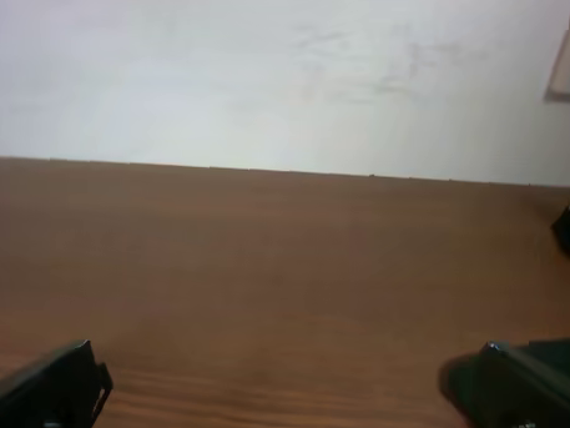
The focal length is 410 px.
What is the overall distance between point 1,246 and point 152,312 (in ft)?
0.68

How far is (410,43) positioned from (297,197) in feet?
0.83

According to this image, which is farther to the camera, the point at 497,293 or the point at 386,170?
the point at 386,170

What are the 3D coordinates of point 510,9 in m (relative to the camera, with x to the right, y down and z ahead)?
(0.285, -0.258, 0.505)

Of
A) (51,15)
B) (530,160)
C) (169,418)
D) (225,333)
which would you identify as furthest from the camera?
(530,160)

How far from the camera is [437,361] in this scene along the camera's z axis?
314 millimetres

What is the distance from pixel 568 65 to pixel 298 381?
534 mm

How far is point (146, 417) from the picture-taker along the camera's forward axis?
26.4 centimetres

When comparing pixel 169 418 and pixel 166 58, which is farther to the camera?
pixel 166 58

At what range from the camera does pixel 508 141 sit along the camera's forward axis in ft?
1.92

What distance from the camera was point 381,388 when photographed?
0.29 meters

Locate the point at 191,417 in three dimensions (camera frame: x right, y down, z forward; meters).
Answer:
(-0.062, 0.134, 0.266)

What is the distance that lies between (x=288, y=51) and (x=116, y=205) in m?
0.30

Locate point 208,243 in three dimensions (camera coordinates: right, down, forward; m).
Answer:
(-0.083, 0.033, 0.445)

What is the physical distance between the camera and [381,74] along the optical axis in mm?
550

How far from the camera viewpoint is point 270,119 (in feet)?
1.93

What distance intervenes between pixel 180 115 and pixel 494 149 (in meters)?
0.46

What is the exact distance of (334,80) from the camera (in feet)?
1.83

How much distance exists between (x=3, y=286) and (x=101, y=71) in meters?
0.33

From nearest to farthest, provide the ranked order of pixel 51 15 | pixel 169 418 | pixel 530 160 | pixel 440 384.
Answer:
pixel 169 418 → pixel 440 384 → pixel 51 15 → pixel 530 160

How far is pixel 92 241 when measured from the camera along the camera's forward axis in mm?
442

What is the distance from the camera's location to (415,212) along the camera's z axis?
525 millimetres
